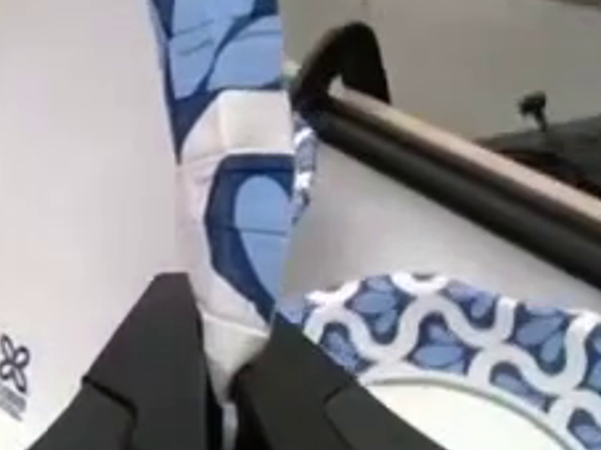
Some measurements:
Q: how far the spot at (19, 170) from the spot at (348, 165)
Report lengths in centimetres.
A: Roughly 34.6 centimeters
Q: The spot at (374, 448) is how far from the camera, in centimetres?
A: Roughly 6.6 centimeters
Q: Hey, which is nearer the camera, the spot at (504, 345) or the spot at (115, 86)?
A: The spot at (115, 86)
